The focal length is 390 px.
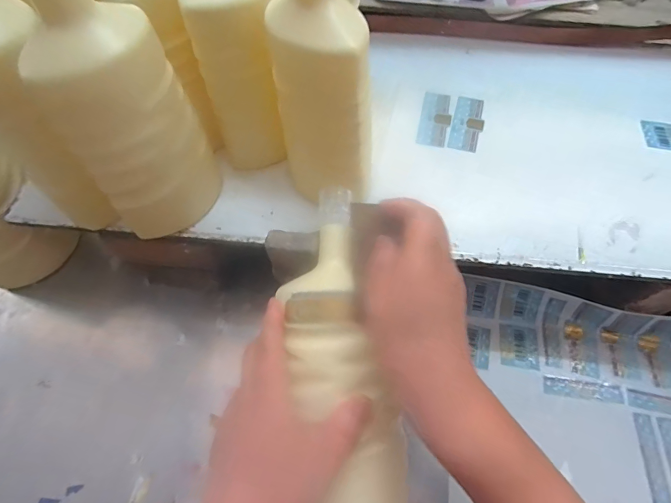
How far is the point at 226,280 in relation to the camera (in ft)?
1.624

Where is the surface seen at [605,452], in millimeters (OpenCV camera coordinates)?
(272, 200, 385)

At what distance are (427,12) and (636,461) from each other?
0.610 m

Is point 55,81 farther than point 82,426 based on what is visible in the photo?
No

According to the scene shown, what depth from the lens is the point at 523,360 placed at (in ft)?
1.412

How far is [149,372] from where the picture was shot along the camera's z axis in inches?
17.78

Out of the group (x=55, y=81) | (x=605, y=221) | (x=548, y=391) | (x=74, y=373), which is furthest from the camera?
(x=74, y=373)

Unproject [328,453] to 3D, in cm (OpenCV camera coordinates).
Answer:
(-0.2, 13.2, 27.1)

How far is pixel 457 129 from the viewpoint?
0.442 m

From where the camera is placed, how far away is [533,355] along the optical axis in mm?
432

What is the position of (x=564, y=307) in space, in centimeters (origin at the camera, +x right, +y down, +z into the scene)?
(26.4, 6.3, 43.2)

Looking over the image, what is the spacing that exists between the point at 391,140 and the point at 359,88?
0.167 meters

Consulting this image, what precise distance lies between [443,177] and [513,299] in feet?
0.549

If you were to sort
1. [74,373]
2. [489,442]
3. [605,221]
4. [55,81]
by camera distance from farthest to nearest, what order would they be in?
[74,373]
[605,221]
[55,81]
[489,442]

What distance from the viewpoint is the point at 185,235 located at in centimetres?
39.5

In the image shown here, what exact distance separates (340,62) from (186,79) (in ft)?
0.572

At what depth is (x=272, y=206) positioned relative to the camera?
40.2 centimetres

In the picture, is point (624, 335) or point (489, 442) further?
point (624, 335)

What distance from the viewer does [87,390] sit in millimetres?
450

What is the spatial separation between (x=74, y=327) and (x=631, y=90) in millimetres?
744

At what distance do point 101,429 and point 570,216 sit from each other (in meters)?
0.513

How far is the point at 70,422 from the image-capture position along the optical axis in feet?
1.427

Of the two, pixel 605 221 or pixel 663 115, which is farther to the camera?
pixel 663 115
